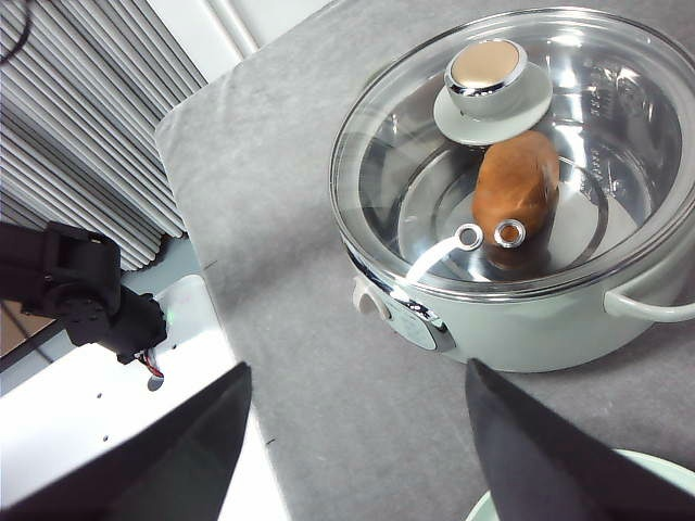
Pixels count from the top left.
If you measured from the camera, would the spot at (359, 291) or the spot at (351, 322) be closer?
spot at (359, 291)
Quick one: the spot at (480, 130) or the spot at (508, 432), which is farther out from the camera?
spot at (480, 130)
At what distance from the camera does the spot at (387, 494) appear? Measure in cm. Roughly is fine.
37
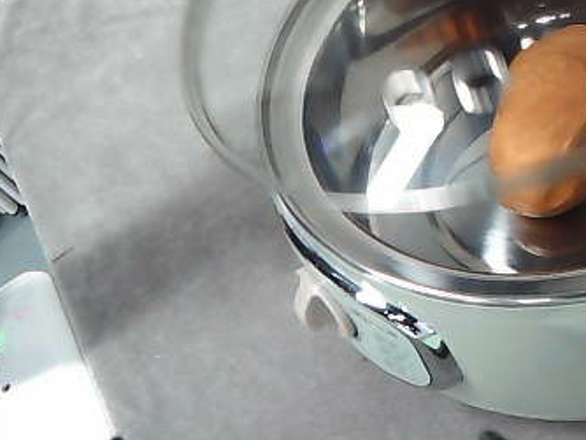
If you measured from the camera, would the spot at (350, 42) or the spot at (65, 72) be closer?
spot at (350, 42)
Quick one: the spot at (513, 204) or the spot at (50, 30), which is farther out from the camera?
spot at (50, 30)
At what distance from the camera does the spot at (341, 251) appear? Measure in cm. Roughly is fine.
31
